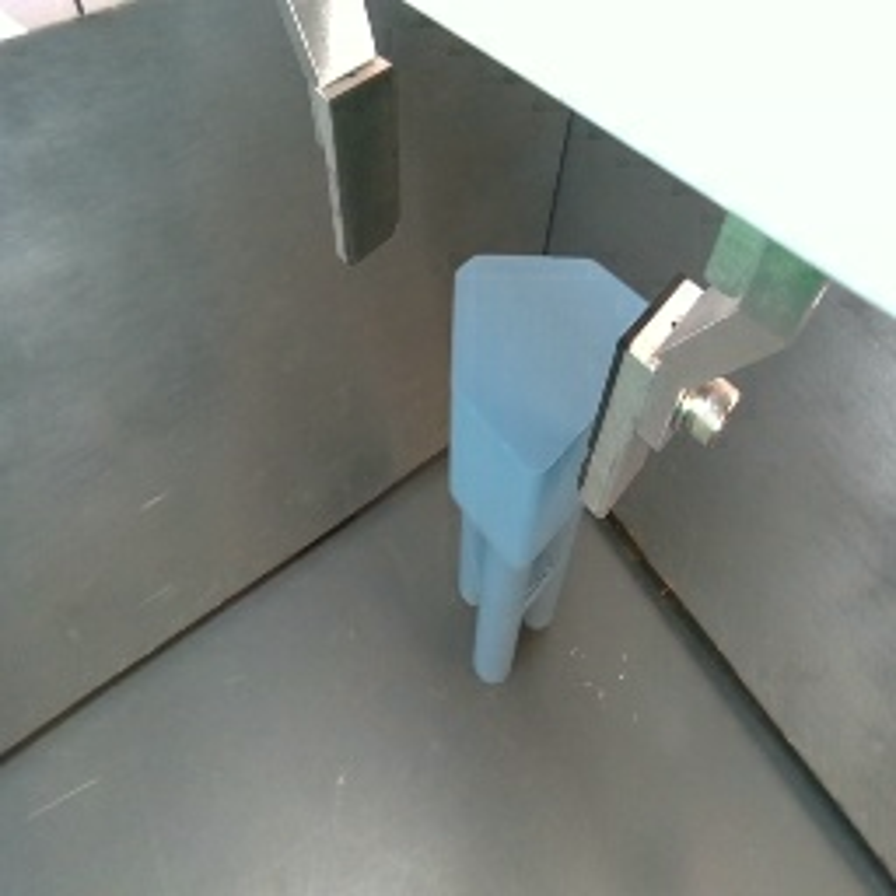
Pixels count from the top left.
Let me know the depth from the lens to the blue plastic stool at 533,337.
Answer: 0.162 m
